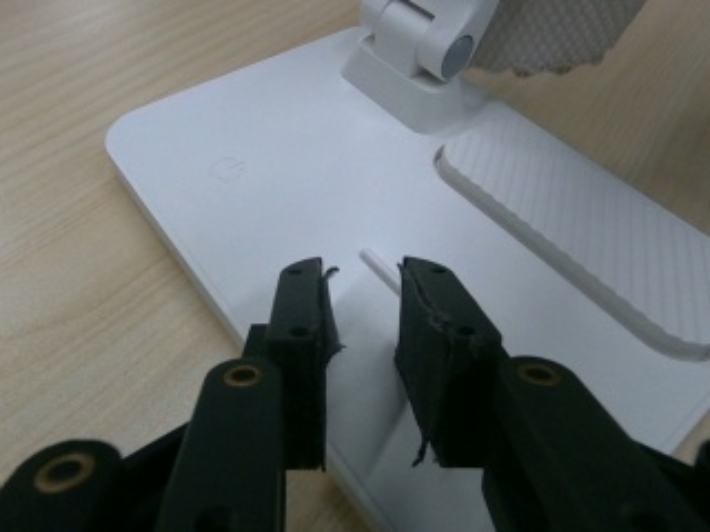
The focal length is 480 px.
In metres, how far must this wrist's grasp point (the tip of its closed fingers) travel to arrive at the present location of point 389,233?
0.026

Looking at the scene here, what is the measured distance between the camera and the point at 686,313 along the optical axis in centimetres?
11.9

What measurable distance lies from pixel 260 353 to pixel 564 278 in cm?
8.7

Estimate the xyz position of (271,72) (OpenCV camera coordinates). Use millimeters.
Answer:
(-30, -71, 174)

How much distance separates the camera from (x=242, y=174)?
142 millimetres

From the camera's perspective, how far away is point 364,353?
11.1 cm

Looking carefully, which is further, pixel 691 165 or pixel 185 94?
pixel 691 165

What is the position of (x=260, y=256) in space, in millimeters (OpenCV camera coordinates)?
(-25, -3, 126)

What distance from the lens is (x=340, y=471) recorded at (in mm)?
97

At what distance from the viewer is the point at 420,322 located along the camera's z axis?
0.083m

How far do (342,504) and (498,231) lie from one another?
8.1 centimetres

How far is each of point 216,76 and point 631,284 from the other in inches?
6.61

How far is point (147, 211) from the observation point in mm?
134

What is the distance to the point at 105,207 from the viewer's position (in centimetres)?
14.7

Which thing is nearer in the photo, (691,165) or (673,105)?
(691,165)

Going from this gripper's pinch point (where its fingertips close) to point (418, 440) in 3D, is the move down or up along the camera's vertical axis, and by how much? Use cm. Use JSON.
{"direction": "down", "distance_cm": 2.9}

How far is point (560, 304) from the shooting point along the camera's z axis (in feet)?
0.403

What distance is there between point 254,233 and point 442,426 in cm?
7.6

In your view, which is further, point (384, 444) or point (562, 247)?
point (562, 247)

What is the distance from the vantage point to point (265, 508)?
0.046 meters

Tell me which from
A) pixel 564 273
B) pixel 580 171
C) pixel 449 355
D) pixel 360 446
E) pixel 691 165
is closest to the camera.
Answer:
pixel 449 355

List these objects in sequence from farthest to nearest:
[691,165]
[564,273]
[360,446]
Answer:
[691,165] → [564,273] → [360,446]

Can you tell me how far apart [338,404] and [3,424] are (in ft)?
0.253

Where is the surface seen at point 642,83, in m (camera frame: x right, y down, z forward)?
(0.130, -0.083, 0.225)

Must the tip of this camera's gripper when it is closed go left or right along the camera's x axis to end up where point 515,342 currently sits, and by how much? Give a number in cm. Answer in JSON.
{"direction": "right", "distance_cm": 3.5}

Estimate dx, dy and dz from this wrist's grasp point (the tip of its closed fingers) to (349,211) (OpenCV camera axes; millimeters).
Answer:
(-4, -23, 23)

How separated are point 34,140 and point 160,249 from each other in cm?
7.1
